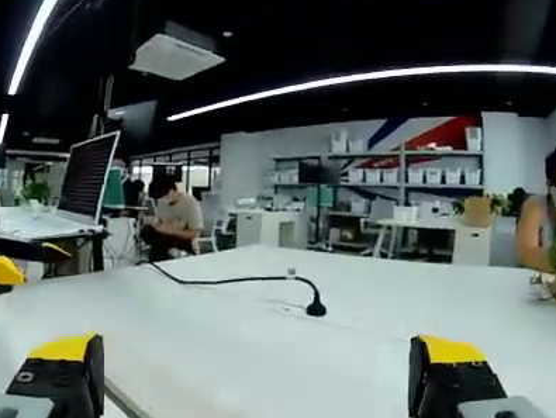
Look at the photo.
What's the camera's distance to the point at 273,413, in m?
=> 0.238 metres
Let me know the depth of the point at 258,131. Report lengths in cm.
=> 591.5 centimetres
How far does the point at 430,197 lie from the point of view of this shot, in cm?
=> 444.8 centimetres
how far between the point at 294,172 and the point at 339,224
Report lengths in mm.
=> 1314 millimetres
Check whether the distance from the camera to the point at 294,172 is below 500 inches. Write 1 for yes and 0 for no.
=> 1
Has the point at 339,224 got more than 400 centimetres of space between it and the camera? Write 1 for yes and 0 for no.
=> 1
